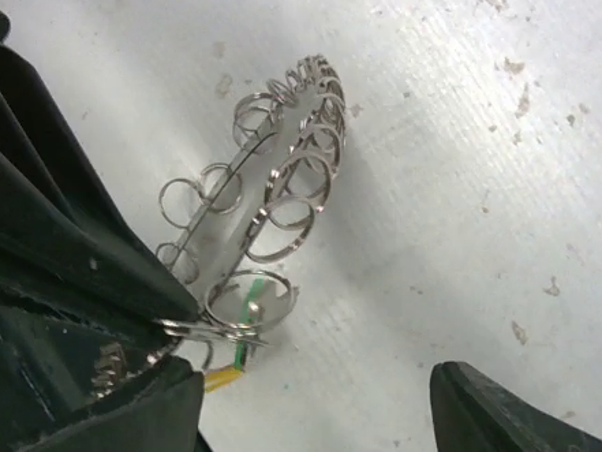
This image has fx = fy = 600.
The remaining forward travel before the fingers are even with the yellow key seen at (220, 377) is 6.8 cm.
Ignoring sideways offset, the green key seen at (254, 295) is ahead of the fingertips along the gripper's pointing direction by 9.9 cm.
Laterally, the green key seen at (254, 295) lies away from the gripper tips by 3.0 cm to the left.
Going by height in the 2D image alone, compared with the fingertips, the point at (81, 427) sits lower.
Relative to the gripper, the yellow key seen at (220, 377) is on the left.
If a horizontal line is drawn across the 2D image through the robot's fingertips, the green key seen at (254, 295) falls above it.
